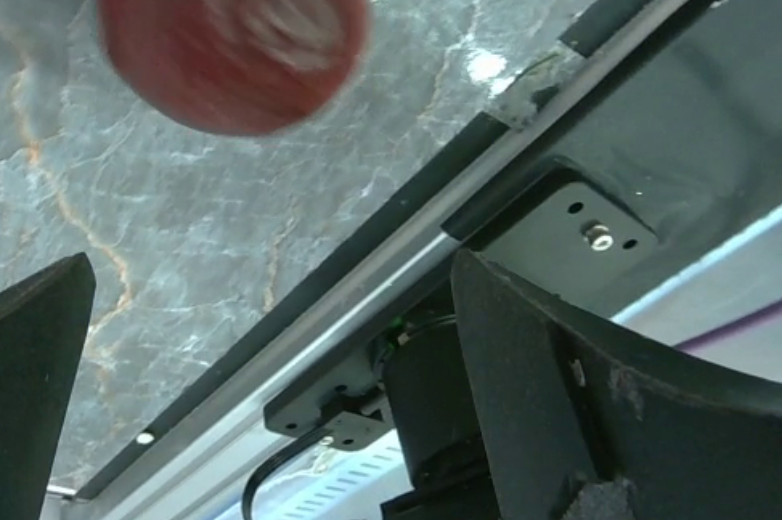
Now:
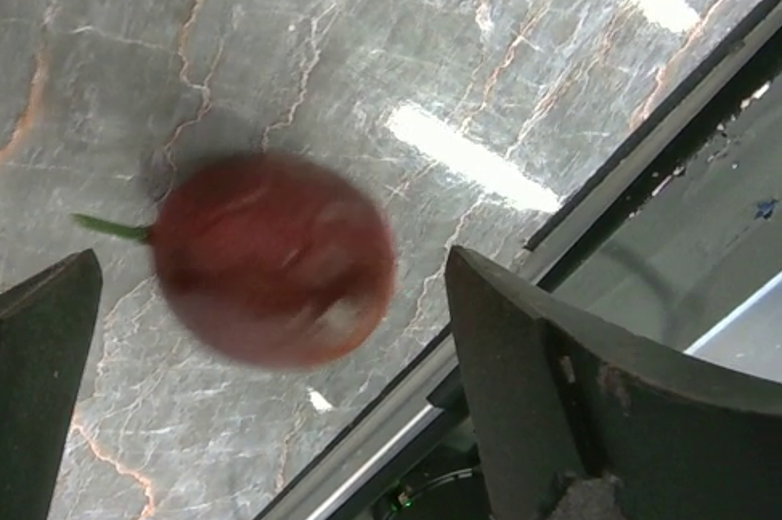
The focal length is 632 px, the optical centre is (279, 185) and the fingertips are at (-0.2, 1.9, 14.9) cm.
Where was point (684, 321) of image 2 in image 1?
[766, 175]
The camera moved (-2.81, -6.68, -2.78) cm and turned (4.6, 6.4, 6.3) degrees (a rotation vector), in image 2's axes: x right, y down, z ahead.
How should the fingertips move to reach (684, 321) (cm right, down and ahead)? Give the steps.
Same point in image 1: (766, 175)
Lens distortion: small
With the camera's turn undone = (766, 175) rotated by (-4.6, -6.4, -6.3) degrees = (661, 179)
Parallax in y = 179 - 321 = -142 px
Pixels from centre = 179 - 185 = -6 px
Depth = (focal length × move down - pixels from centre × move ahead) / parallax = (632 × (-6.68) - (-6) × (-2.78)) / (-142) = (-4221.76 - 16.68) / (-142) = -4238.44 / (-142) = 29.8 cm
Right of the camera ≈ 19.4 cm
Down from the camera ≈ 6.6 cm
From the fingertips = (right, down, depth) - fingertips = (19.4, 6.6, 29.8) - (-0.2, 1.9, 14.9) = (19.6, 4.7, 14.9) cm
Between the fingers? no
